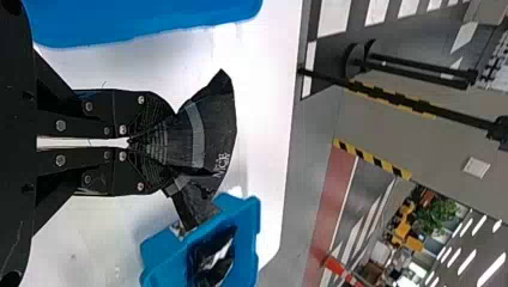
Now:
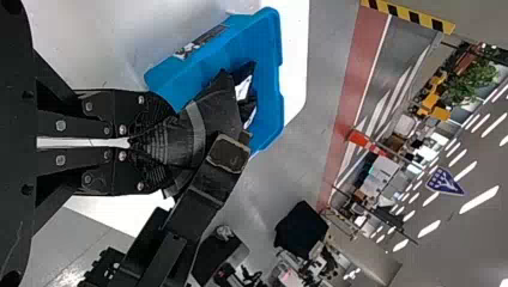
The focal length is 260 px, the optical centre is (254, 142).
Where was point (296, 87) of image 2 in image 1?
[272, 237]
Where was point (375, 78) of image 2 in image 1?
[349, 205]
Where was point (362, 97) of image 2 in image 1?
[337, 221]
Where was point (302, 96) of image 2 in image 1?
[277, 243]
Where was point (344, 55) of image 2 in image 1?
[319, 183]
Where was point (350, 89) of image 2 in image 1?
[326, 212]
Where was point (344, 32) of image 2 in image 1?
[319, 165]
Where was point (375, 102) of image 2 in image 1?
[350, 226]
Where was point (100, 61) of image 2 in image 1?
[109, 237]
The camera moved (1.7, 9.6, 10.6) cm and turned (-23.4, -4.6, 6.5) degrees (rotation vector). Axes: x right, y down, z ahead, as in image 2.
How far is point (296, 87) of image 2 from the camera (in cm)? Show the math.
In image 1: (272, 237)
Lens distortion: small
Without the rotation = (272, 237) rotated by (23.4, 4.6, -6.5) degrees = (296, 124)
Disparity in y = 124 - 87 = 37 px
Pixels from centre = 124 - 142 = -18 px
Depth = (focal length * move down - pixels from centre * move ahead) / disparity = (260 * 9.6 - (-18) * 10.6) / 37 = (2496 - (-190.8)) / 37 = 2686.8 / 37 = 72.6 cm
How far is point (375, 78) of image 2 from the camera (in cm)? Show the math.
In image 1: (349, 205)
Lens distortion: small
Without the rotation = (349, 205) rotated by (23.4, 4.6, -6.5) degrees = (374, 85)
Disparity in y = 85 - 78 = 7 px, too small to triangulate
Depth by eye: about 401.6 cm
